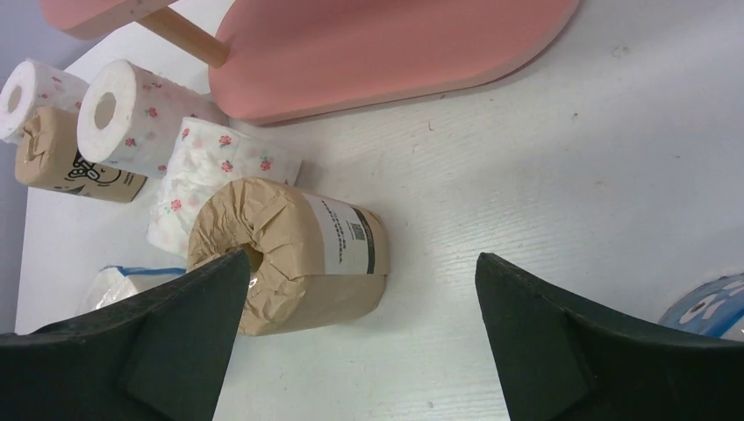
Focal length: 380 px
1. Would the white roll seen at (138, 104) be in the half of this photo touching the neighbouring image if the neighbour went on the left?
yes
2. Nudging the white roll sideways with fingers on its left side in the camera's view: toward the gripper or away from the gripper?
toward the gripper
